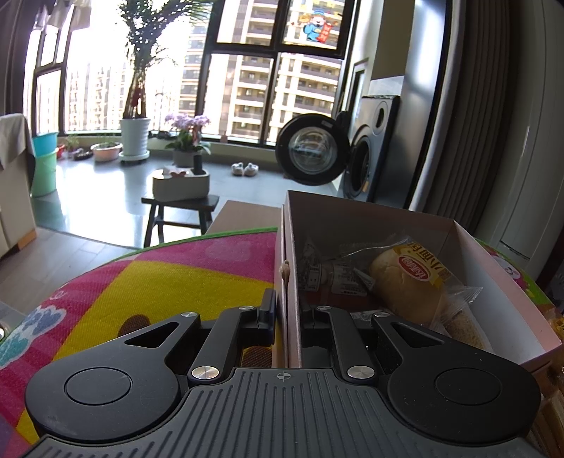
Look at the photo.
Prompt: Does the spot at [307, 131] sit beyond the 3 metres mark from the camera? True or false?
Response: False.

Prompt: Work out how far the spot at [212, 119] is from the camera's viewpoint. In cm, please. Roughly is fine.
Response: 240 centimetres.

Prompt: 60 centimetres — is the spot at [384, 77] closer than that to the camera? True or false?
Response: False.

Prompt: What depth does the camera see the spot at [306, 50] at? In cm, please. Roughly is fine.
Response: 199 centimetres.

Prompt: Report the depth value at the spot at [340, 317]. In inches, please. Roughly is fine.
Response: 3 inches.

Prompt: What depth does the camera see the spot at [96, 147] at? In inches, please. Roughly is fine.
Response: 83 inches.

